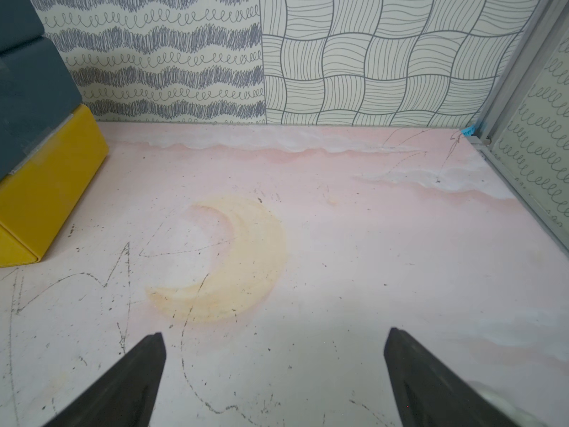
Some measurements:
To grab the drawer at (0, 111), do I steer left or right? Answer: left
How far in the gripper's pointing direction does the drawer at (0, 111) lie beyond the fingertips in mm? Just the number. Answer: 168
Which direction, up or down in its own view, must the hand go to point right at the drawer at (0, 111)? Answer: up
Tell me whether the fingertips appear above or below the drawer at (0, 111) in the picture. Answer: below
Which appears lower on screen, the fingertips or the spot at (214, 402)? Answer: the spot at (214, 402)
